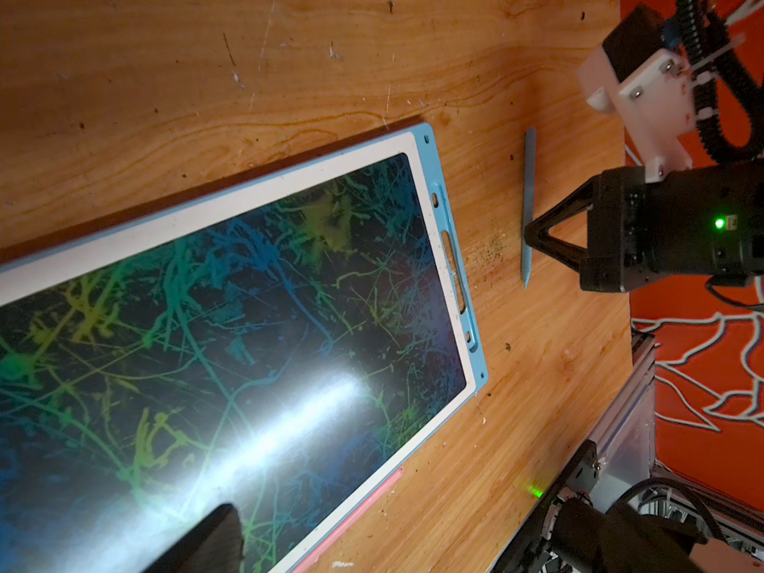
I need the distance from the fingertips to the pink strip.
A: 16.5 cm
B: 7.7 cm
A: 16.5 cm
